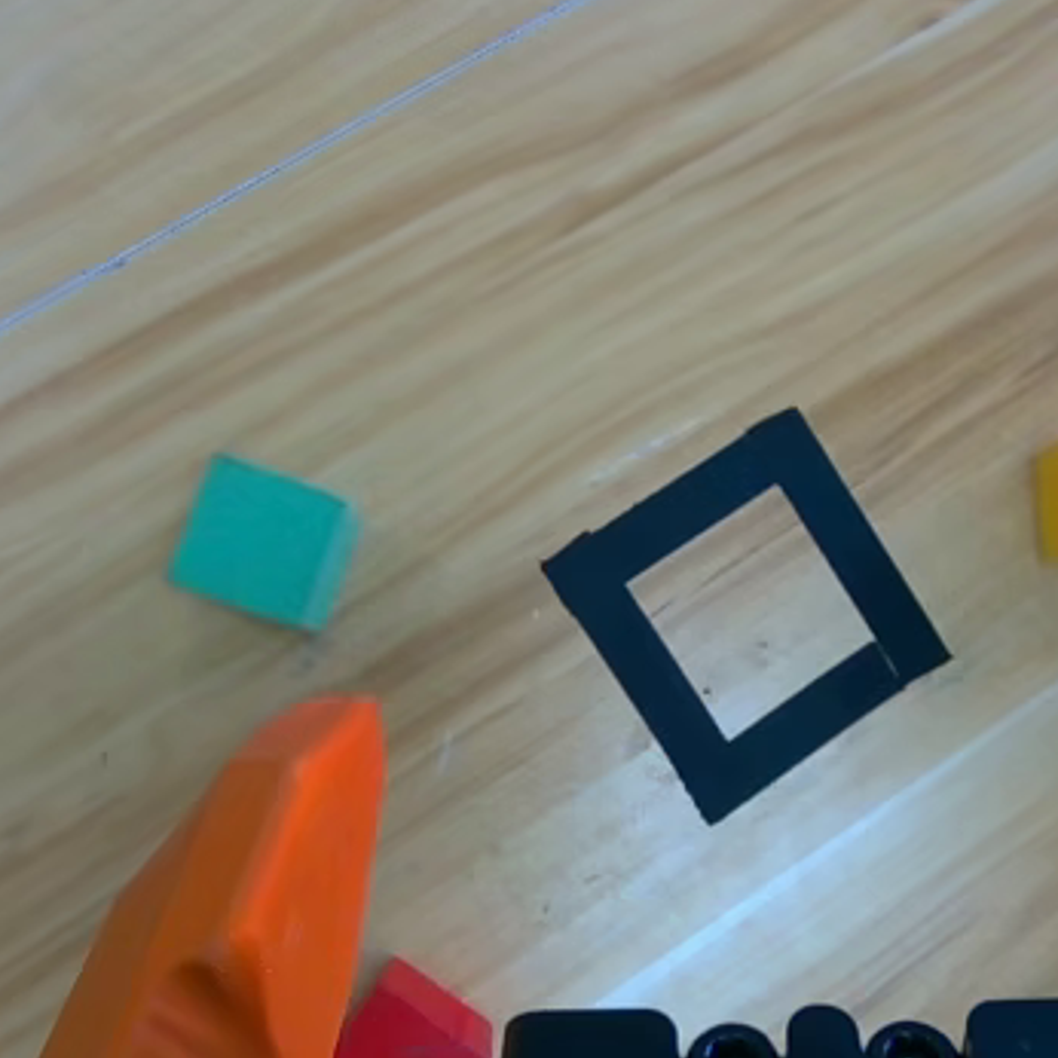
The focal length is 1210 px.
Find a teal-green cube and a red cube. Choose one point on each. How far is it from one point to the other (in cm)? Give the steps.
Teal-green cube: at (264, 545), depth ≈ 34.4 cm
Red cube: at (414, 1050), depth ≈ 34.4 cm
Offset in the image plane ≈ 15.1 cm
Depth offset = 34.4 - 34.4 = 0.0 cm
Distance = √(offset in the image plane² + depth offset²) = √(15.1² + 0.0²) = 15.1 cm
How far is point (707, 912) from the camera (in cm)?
39.8
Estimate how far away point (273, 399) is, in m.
0.385
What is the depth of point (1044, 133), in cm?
42.3
